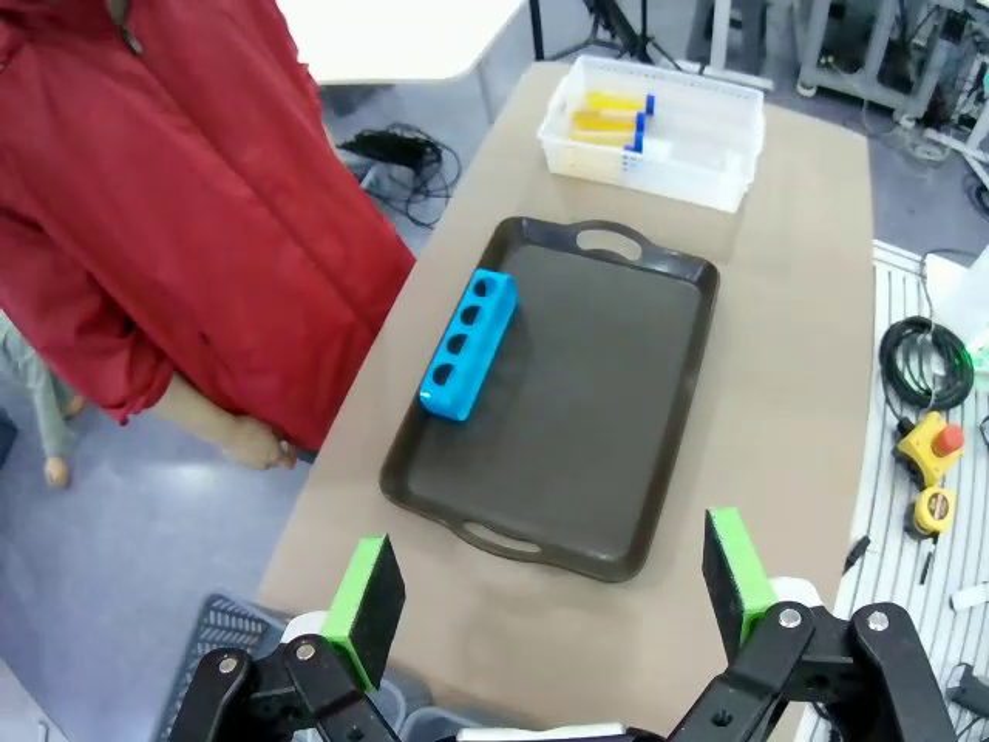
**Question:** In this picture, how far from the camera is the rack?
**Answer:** 0.598 m

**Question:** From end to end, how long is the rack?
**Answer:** 0.176 m

